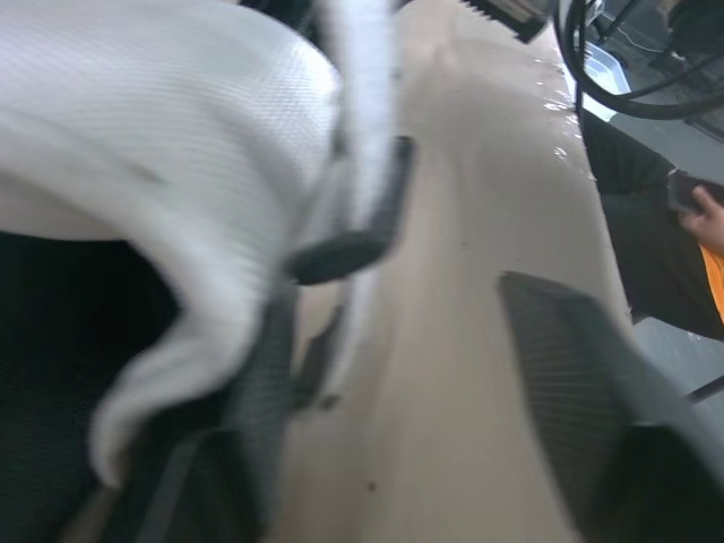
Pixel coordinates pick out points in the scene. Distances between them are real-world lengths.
Query: I'm wondering how far pixel (x=556, y=187) is from pixel (x=218, y=102). Tell me briefly.
Result: roughly 218mm
Query: In this picture, how far from the camera is pixel (x=532, y=74)? Tell me briefly.
Result: About 340mm.
Query: Depth-wise, pixel (x=218, y=102) or pixel (x=508, y=192): which comes first? Tell me briefly.
Result: I'd say pixel (x=218, y=102).
Query: Let me know the depth of pixel (x=346, y=475). Tell me briefly.
Result: Around 102mm.
Query: Which sits further from the lens, pixel (x=197, y=106) or pixel (x=556, y=187)? Tell me briefly.
Result: Looks like pixel (x=556, y=187).
Query: How far does the camera sit from pixel (x=523, y=164)? Tell me briefly.
Result: It's 241mm away.
